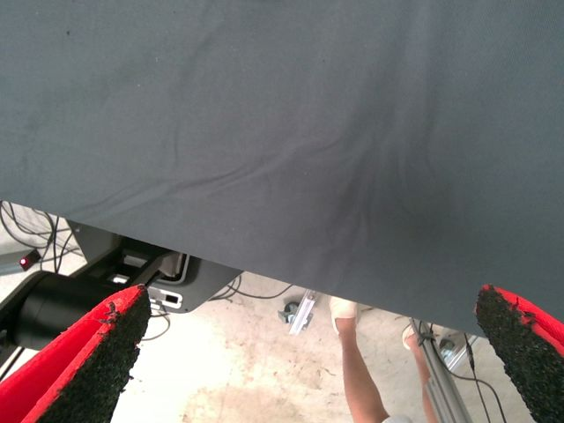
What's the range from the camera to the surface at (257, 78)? 239 millimetres
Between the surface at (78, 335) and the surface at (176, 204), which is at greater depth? the surface at (176, 204)
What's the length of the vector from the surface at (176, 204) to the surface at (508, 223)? 279 millimetres
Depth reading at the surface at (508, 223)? 282 millimetres
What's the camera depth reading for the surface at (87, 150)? 265 millimetres
